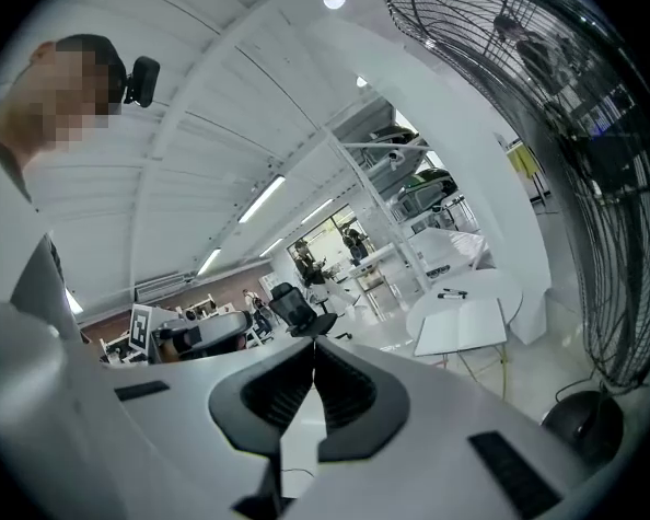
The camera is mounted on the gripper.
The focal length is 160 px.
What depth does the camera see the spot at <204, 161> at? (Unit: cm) The spot at <204, 161> sits about 160.1 centimeters away.
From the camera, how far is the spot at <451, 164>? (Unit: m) Estimated at 0.703 meters.
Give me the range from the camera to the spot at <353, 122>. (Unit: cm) Close to 102.1 centimeters.
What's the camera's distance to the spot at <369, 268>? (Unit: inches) About 95.6 inches from the camera.
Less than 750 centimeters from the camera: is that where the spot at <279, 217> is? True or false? True
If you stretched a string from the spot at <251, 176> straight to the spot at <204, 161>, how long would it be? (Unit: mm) About 897 millimeters, straight-line.
